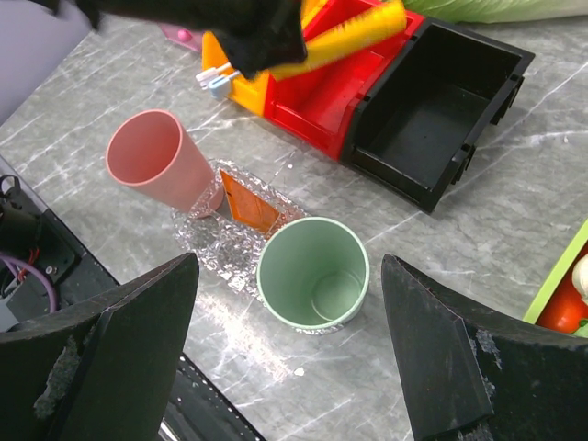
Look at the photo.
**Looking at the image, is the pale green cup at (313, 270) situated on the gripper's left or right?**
right

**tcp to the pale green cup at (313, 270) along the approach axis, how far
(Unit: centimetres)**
11.8 cm

